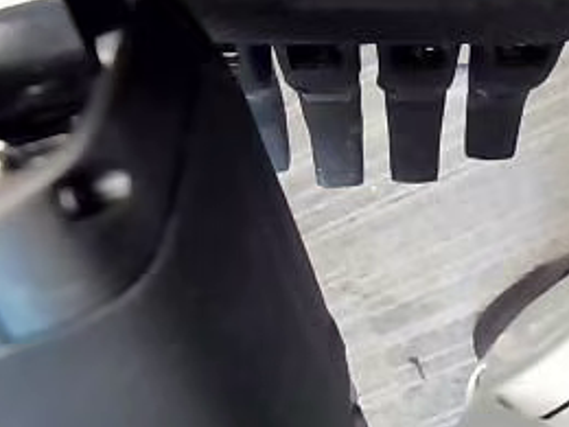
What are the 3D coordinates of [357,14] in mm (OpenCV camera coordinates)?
(9, -24, 76)

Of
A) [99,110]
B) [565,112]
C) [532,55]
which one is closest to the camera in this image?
[99,110]

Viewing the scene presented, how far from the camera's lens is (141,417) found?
0.193 feet

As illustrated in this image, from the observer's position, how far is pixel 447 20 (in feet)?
0.251

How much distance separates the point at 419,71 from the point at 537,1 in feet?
0.175

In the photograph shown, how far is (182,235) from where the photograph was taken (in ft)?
0.187

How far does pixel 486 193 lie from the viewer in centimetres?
58.7

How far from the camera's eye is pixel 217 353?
0.061m

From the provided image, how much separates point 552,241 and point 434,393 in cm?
19.1

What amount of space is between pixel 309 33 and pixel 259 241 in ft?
0.100

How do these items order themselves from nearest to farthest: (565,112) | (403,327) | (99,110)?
(99,110)
(565,112)
(403,327)

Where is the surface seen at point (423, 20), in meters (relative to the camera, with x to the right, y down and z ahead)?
(0.017, -0.024, 0.077)

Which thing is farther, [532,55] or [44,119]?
[532,55]

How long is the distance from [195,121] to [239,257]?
0.52 inches

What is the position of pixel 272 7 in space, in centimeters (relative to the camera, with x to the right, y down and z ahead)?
(-0.1, -2.3, 7.3)

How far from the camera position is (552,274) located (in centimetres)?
57.4

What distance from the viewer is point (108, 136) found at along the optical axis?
0.053 metres

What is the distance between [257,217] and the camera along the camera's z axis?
0.222 feet

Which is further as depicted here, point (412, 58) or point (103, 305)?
point (412, 58)

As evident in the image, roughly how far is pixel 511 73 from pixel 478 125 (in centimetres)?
3.1

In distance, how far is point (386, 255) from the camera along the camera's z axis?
64.4 centimetres

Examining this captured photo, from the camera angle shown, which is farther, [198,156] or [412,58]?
[412,58]
